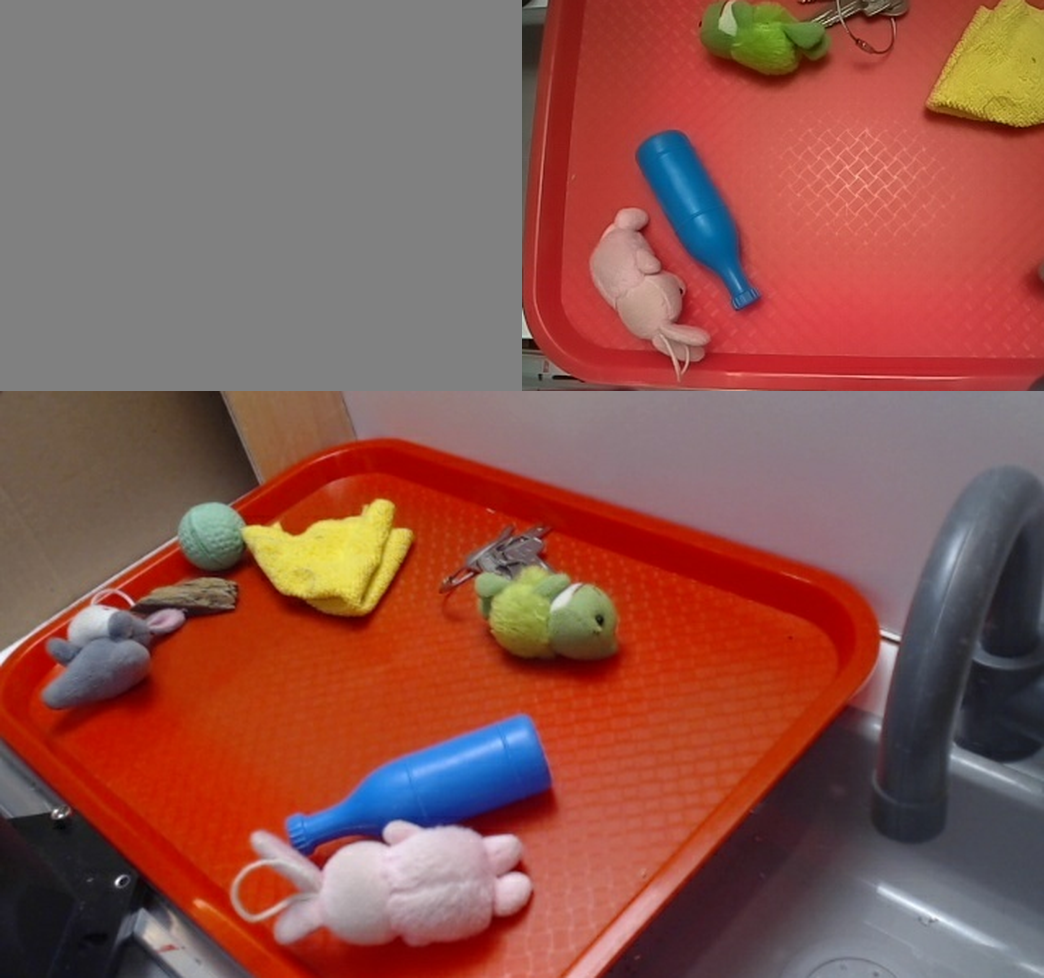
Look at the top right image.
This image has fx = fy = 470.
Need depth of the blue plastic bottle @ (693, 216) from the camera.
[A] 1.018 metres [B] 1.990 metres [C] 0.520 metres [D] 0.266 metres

D

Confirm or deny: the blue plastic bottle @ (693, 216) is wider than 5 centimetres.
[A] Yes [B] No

B

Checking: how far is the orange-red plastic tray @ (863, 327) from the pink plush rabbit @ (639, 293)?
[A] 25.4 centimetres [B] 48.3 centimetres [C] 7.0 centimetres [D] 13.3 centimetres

D

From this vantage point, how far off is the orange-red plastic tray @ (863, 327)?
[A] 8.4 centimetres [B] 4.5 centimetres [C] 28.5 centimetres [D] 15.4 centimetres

C

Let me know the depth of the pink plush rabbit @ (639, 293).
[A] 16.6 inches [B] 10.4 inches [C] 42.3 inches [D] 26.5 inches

B

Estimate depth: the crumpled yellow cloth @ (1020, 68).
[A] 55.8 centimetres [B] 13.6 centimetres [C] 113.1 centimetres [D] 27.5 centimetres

D

